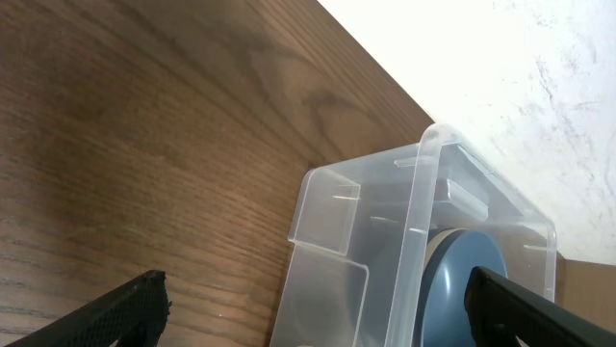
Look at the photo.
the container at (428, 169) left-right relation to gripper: right
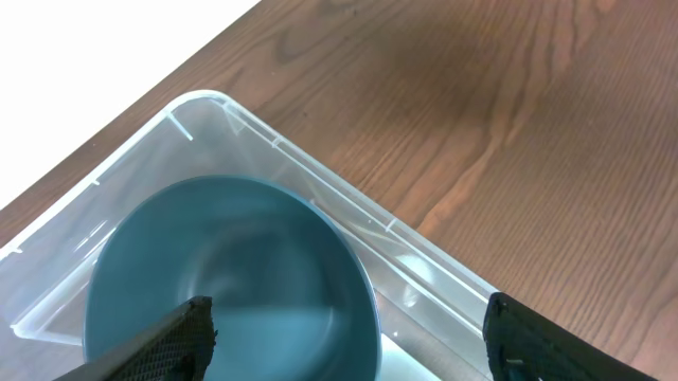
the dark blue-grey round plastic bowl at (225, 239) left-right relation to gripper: left
